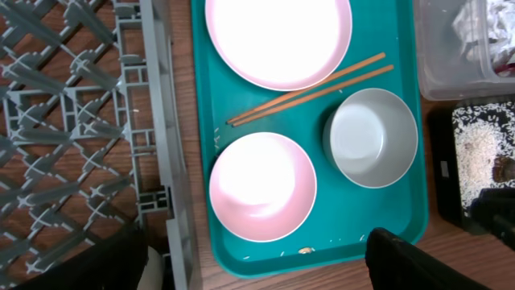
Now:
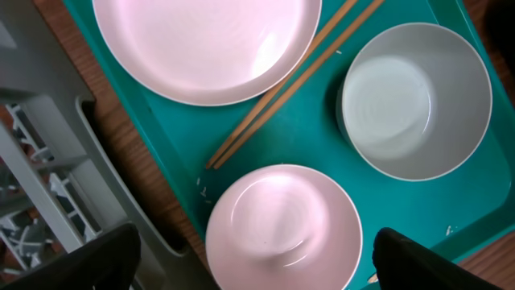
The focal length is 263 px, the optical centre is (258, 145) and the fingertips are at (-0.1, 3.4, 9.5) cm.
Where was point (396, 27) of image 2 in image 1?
[378, 88]
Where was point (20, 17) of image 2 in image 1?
out of view
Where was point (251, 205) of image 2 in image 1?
[245, 161]
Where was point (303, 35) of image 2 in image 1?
[325, 69]
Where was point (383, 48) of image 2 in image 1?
[365, 99]
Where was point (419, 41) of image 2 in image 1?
[386, 104]
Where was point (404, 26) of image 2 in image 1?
[381, 90]
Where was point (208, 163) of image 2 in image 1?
[230, 119]
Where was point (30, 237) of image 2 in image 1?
[89, 107]
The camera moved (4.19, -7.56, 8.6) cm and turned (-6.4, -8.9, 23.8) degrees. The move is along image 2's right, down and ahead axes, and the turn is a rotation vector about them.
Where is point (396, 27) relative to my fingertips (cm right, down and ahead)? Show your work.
In image 1: (378, 88)
Lens distortion: small
With the camera's turn undone = (378, 88) rotated by (6.4, 8.9, -23.8) degrees = (392, -8)
Shift in y = -8 - 27 = -35 px
Pixels from centre = -8 - 145 = -153 px
Depth = (focal length * move down - pixels from centre * move ahead) / shift = (263 * (-7.56) - (-153) * 8.6) / (-35) = (-1988.28 - (-1315.8)) / (-35) = -672.48 / (-35) = 19.2 cm
Right of the camera ≈ 10.3 cm
Down from the camera ≈ -8.7 cm
Offset = (right, down, depth) - fingertips = (10.3, -8.7, 19.2) - (-0.1, 3.4, 9.5) = (10.4, -12.1, 9.7) cm
Is that point where the fingertips would close? no
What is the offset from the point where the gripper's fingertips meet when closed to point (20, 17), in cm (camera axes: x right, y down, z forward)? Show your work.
In image 1: out of view, so can't triangulate
Depth by eye ≈ 19.7 cm
Right of the camera ≈ -18.0 cm
Down from the camera ≈ -9.7 cm
Offset = (right, down, depth) - fingertips = (-18.0, -9.7, 19.7) - (-0.1, 3.4, 9.5) = (-17.9, -13.1, 10.2) cm
Is that point where the fingertips would close? no
